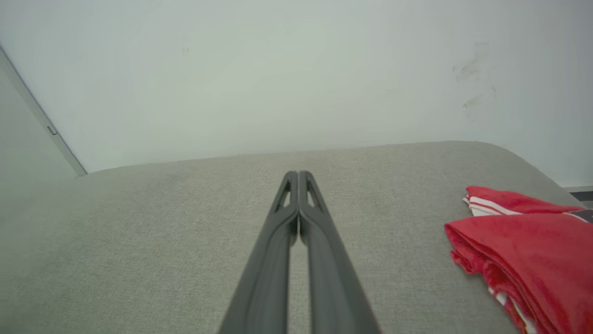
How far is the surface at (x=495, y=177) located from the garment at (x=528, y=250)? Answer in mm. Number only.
185
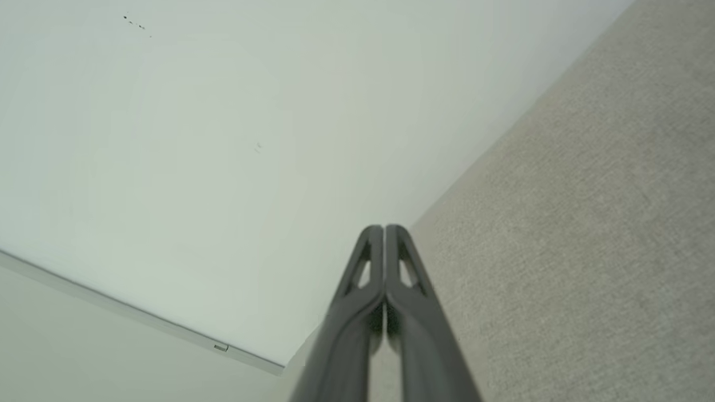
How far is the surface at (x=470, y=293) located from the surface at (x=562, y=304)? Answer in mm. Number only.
94
